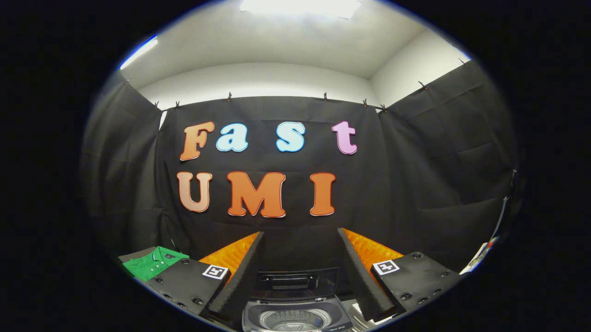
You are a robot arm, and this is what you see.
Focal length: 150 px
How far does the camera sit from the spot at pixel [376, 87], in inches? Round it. Roughly 59 in.
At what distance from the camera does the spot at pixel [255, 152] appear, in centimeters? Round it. Around 91 cm.
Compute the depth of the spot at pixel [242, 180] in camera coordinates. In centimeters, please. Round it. That's 87 cm.
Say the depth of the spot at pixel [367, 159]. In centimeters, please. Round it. The camera is 103 cm from the spot at pixel [367, 159].
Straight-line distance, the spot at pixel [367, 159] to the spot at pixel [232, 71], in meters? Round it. approx 1.69 m
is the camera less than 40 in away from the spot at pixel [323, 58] No.
